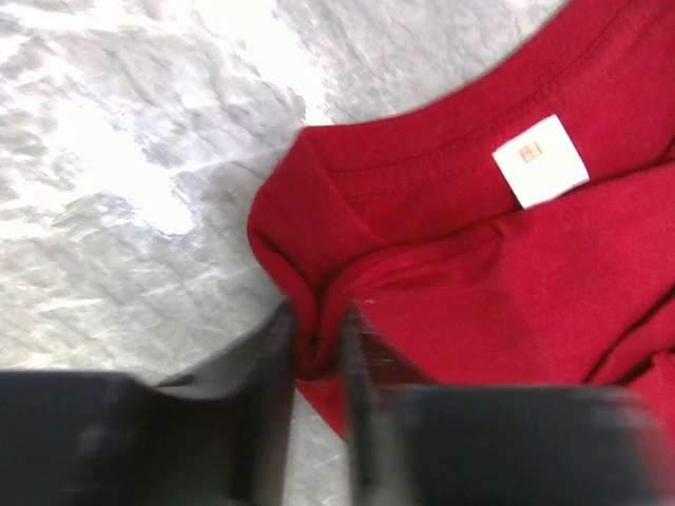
The camera sees point (160, 298) at a depth of 5.7 inches.
Point (80, 464) lies at roughly 1.2 inches from the camera.
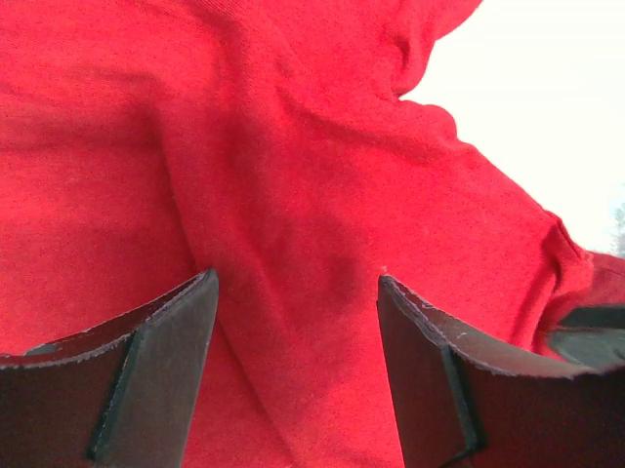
The camera sees point (84, 166) at a depth of 5.2 inches.
Point (312, 106) lies at roughly 6.3 inches from the camera.
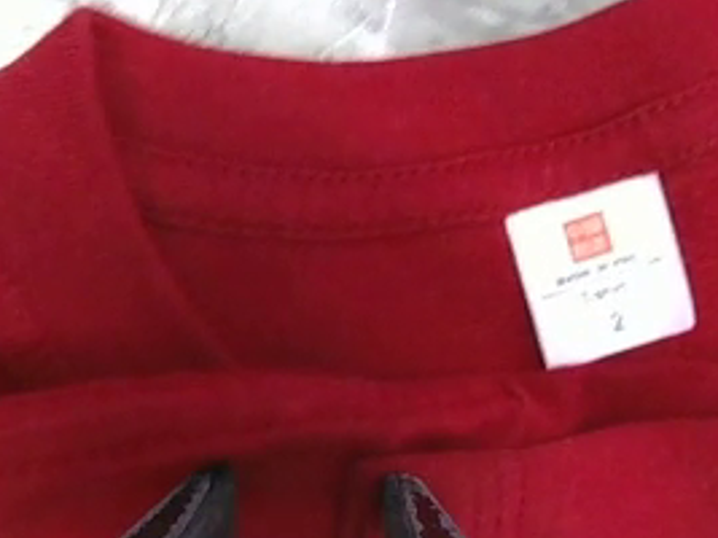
The camera sees point (1, 418) at a depth of 5.4 inches.
Point (703, 458) lies at roughly 6.6 inches from the camera.
